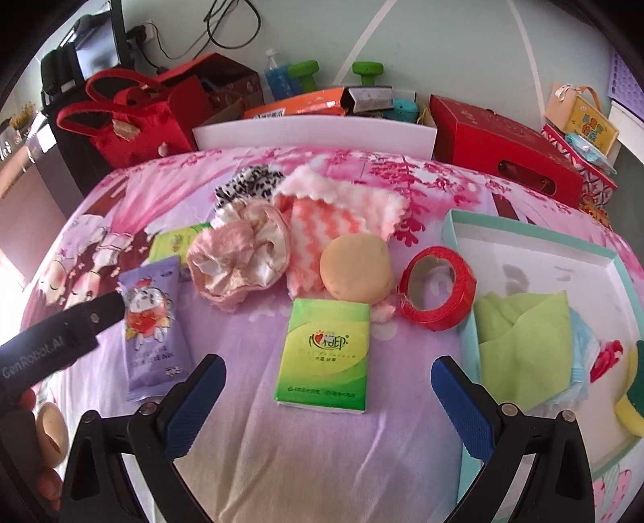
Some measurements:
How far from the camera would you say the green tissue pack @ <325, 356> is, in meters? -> 0.122 m
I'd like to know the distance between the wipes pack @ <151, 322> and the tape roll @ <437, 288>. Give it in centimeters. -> 20.7 cm
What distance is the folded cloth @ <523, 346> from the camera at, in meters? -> 0.108 m
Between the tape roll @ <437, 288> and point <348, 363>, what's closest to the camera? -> point <348, 363>
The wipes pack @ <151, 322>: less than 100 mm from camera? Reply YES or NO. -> NO
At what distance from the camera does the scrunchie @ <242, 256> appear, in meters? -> 0.145 m
